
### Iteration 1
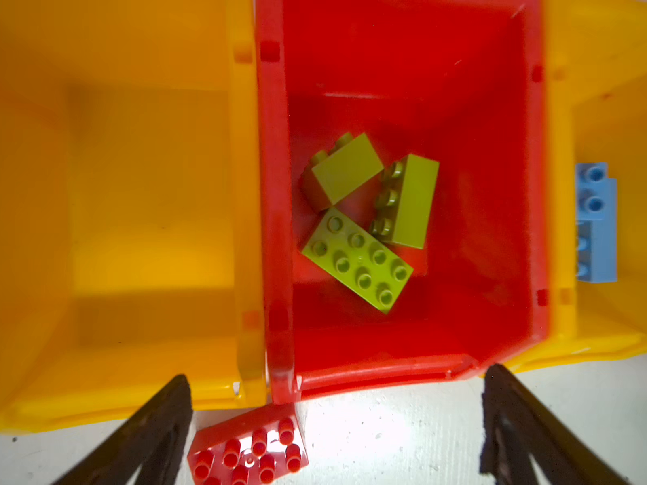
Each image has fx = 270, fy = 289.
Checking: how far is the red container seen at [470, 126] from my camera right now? about 14.4 centimetres

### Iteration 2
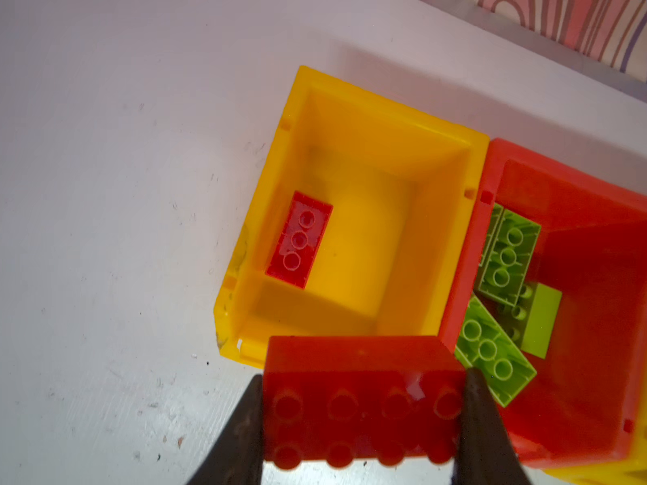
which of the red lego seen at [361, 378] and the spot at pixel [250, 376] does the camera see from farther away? the spot at pixel [250, 376]
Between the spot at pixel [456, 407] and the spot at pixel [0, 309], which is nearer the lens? the spot at pixel [456, 407]
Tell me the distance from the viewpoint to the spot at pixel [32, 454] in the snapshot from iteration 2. about 20.6 centimetres
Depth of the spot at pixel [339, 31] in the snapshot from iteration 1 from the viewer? about 12.1 centimetres
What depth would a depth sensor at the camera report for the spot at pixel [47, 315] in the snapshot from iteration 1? about 13.3 centimetres
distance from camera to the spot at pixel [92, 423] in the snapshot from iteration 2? about 21.1 centimetres
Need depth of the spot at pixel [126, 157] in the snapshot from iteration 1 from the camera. about 15.5 centimetres
